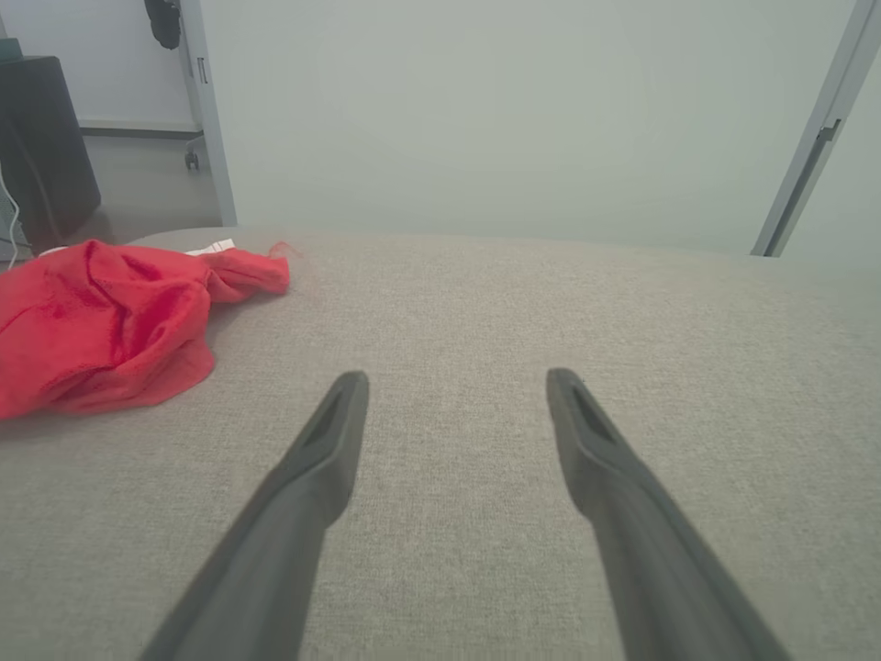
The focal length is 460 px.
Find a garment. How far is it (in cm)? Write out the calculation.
Position in the image: (72, 338)
Endpoints: (88, 241), (99, 410)
Size in pixels = √((99 - 88)² + (410 - 241)²) = 169 px
Physical size ≈ 9.0 cm
Distance = focal length · physical size / size in pixels = 460 · 9.0 / 169 = 24.5 cm
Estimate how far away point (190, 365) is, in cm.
26.2
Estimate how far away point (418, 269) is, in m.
0.41
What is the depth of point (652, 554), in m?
0.06
